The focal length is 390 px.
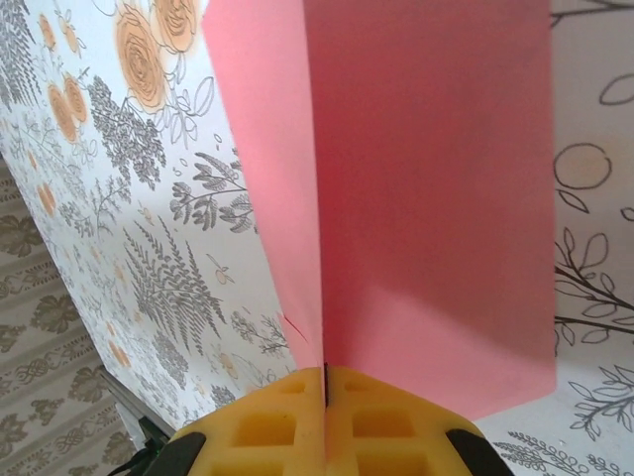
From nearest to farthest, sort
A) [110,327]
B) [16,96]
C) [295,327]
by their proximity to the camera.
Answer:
[295,327], [16,96], [110,327]

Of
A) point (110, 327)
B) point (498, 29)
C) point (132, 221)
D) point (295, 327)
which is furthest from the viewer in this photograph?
point (110, 327)

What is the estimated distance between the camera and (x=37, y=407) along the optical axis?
631 mm

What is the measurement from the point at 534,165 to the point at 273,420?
0.231ft

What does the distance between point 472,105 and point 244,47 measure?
0.250ft

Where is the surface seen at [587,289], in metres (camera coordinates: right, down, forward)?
(0.055, 0.010, 0.078)

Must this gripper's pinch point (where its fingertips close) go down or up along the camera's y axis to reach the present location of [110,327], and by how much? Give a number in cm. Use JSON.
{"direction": "down", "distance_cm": 7.0}

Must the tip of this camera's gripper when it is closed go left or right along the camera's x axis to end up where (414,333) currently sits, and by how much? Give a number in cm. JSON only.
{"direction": "right", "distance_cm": 2.7}

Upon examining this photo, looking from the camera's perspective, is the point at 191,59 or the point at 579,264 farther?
the point at 191,59

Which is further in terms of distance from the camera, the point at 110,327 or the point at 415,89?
the point at 110,327

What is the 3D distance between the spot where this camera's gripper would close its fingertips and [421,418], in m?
0.032

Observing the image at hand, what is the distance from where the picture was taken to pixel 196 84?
0.478 ft

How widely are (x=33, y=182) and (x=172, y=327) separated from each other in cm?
31.2

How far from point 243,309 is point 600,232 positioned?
0.504 ft

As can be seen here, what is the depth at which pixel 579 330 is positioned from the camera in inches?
3.25

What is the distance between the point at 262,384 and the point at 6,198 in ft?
2.046

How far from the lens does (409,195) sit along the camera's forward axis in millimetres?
100

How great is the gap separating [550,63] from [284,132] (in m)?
0.075

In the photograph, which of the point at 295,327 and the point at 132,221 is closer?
the point at 295,327

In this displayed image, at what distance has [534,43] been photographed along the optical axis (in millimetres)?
69

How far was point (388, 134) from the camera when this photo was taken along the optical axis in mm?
97

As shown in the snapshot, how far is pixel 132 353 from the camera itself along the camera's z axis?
42.0 centimetres

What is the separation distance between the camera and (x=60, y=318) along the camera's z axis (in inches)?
25.71

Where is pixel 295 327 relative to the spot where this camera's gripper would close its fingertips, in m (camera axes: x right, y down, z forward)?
(-0.011, 0.002, 0.069)

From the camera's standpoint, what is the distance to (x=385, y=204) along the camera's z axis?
106 millimetres

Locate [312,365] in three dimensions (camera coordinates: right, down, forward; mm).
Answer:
(-3, 53, 161)

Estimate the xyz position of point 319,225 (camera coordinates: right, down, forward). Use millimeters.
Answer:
(0, -4, 129)
